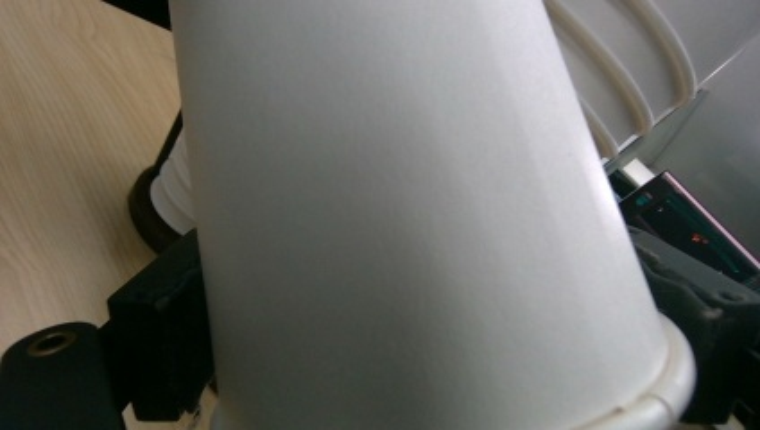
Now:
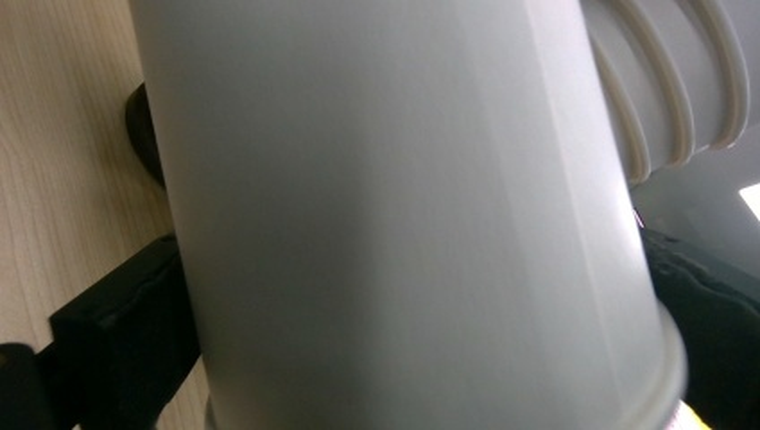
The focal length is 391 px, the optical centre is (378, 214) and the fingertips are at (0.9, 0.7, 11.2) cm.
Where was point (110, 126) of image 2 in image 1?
[116, 222]
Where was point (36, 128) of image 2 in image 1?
[50, 240]
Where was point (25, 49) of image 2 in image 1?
[32, 172]
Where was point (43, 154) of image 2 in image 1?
[59, 263]
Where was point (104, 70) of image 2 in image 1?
[104, 172]
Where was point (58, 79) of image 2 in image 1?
[64, 191]
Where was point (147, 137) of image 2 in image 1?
[152, 223]
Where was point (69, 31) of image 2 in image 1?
[67, 146]
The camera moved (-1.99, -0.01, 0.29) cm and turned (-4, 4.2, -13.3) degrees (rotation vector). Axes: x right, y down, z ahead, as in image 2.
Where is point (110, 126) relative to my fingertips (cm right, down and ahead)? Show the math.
Match in image 1: (116, 222)
Lens distortion: small
Without the rotation = (116, 222) rotated by (4, -4.2, 13.3) degrees = (79, 127)
Parallax in x = 79 - 110 = -31 px
Pixels from centre = 79 - 378 = -299 px
Depth = (focal length · move right - pixels from centre · move ahead) / parallax = (391 · (-1.99) - (-299) · 0.29) / (-31) = (-778.09 - (-86.71)) / (-31) = -691.38 / (-31) = 22.3 cm
Right of the camera ≈ -15.5 cm
Down from the camera ≈ -5.1 cm
Offset = (right, down, depth) - fingertips = (-15.5, -5.1, 22.3) - (0.9, 0.7, 11.2) = (-16.4, -5.8, 11.1) cm
Between the fingers? no
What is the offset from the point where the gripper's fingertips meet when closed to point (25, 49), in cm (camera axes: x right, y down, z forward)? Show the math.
Match in image 1: (32, 172)
Lens distortion: small, but the parallax is too slight for a reliable depth
Depth by eye ≈ 20.2 cm
Right of the camera ≈ -18.4 cm
Down from the camera ≈ -8.6 cm
Offset = (right, down, depth) - fingertips = (-18.4, -8.6, 20.2) - (0.9, 0.7, 11.2) = (-19.3, -9.3, 9.0) cm
Between the fingers? no
